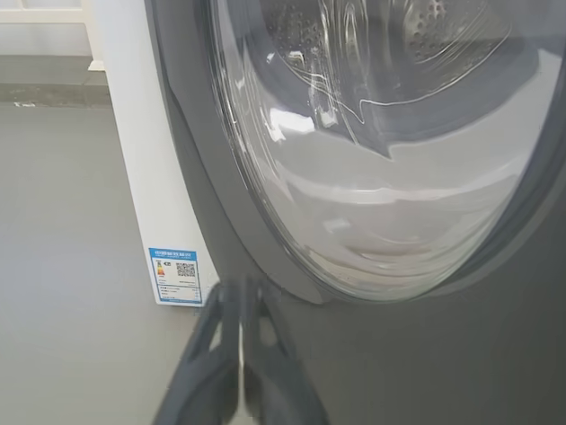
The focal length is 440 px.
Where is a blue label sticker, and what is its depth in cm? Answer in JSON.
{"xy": [177, 276], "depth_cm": 61.7}
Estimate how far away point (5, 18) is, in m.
1.22
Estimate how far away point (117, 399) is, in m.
0.56
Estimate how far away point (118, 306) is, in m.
0.69
